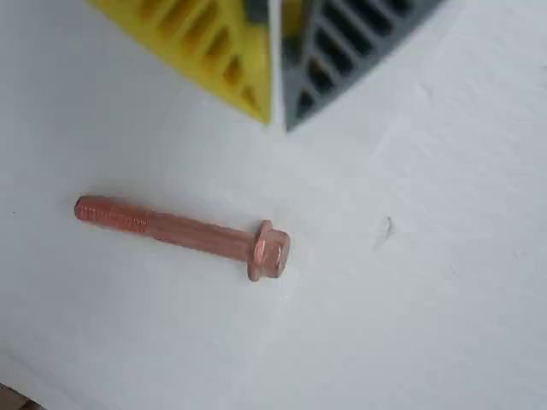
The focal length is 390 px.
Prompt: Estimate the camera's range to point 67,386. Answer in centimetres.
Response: About 21.8 centimetres

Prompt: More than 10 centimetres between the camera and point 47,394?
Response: Yes

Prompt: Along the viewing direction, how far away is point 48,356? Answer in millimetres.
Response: About 219 millimetres

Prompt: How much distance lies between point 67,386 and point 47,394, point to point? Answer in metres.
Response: About 0.013 metres

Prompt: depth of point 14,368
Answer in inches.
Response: About 8.6 inches

